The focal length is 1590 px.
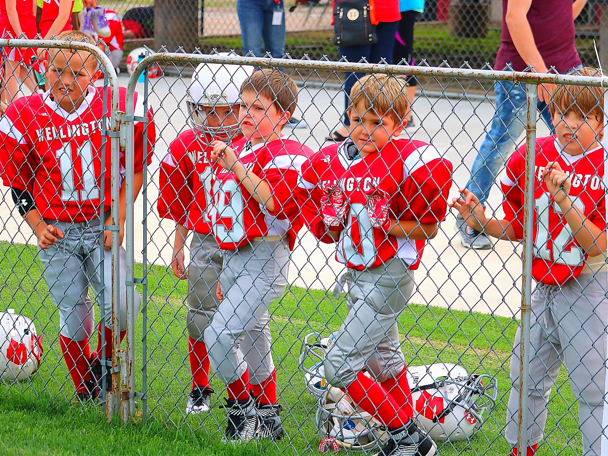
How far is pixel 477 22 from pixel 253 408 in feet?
67.6

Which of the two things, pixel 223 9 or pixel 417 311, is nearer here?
pixel 417 311

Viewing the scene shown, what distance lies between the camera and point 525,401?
4846 millimetres

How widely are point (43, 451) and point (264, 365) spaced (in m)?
1.05

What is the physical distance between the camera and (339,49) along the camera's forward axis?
13.8 metres

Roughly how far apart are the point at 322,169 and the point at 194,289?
44.9 inches

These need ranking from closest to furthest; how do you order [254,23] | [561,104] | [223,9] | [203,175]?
[561,104] → [203,175] → [254,23] → [223,9]

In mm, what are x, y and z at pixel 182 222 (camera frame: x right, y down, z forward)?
(-482, -20, 6307)

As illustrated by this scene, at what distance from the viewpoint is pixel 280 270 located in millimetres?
5859

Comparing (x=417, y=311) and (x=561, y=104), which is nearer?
(x=561, y=104)

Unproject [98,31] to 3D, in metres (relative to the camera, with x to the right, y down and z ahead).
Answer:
(-2.43, -2.32, 18.87)

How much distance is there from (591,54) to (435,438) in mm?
17187

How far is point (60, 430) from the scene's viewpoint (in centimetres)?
578

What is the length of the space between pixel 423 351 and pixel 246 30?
9.35m

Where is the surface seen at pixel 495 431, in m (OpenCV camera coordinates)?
(0.76, 0.81, 6.34)

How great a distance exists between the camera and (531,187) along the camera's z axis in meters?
4.53

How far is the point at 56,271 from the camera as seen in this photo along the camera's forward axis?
249 inches

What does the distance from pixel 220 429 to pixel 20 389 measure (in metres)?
1.00

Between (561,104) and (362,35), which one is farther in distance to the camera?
(362,35)

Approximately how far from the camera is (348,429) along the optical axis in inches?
228

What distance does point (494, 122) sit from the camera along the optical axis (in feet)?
34.1

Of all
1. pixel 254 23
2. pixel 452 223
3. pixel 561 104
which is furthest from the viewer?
pixel 254 23

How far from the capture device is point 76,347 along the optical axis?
657cm
